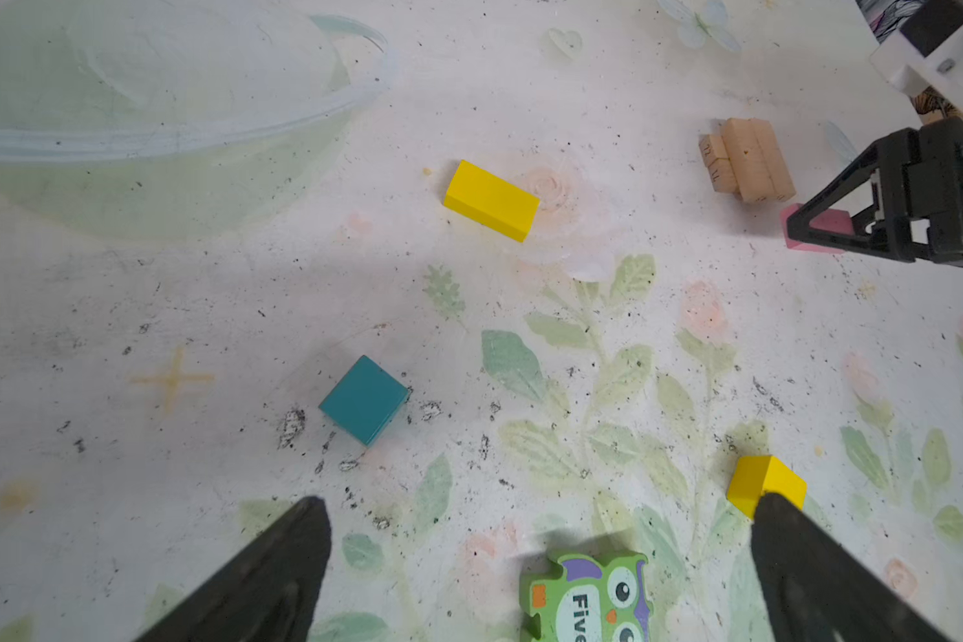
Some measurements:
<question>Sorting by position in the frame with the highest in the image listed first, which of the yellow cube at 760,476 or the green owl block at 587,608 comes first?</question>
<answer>the yellow cube</answer>
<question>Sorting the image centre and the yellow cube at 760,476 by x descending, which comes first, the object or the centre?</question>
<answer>the object</answer>
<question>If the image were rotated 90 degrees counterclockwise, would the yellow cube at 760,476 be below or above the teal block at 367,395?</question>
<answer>above</answer>
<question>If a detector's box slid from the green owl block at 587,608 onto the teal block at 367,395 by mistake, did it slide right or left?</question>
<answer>left</answer>
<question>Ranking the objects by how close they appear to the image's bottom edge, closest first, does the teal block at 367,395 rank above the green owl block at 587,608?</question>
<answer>no</answer>
